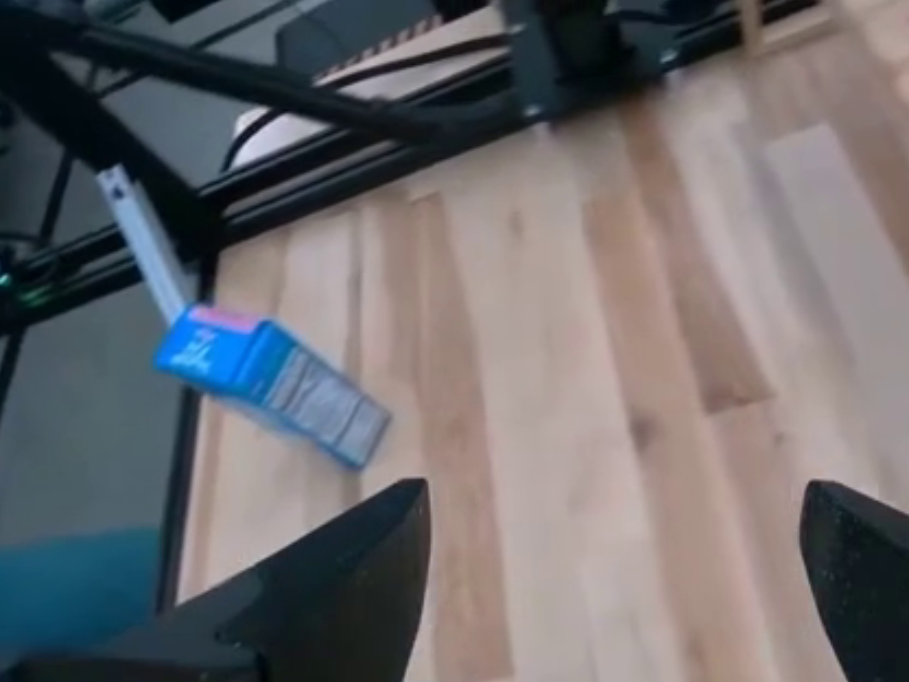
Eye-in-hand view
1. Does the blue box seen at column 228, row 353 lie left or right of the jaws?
Going by the photo, left.
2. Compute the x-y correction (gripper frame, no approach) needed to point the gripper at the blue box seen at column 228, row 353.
Move 18.3 centimeters to the left and 5.6 centimeters down.
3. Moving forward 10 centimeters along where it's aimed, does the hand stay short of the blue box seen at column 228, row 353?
yes
